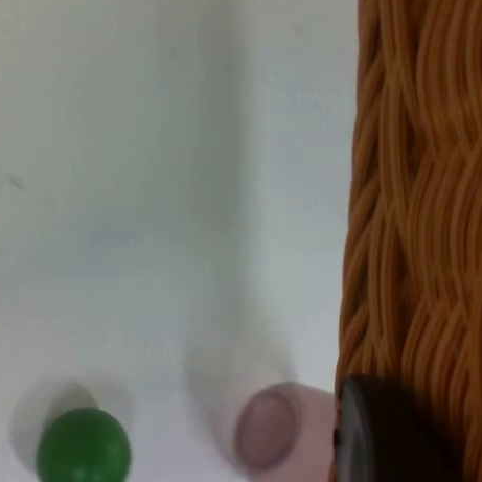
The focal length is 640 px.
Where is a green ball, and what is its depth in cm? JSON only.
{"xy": [84, 445], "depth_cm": 28.3}
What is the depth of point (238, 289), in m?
0.367
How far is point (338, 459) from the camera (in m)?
0.114
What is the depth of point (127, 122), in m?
0.332
